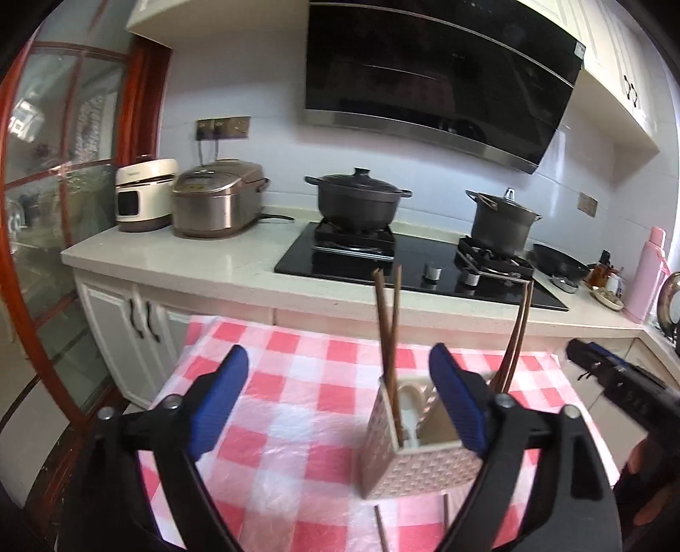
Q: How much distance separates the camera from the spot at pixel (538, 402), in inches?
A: about 14.2 in
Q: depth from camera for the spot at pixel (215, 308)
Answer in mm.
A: about 514 mm
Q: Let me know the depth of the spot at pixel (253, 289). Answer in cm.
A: about 47.2 cm
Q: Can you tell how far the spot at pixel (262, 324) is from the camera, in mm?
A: about 523 mm
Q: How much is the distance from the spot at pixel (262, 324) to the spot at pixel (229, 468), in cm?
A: about 31.8 cm
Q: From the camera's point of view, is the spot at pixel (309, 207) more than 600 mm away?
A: yes
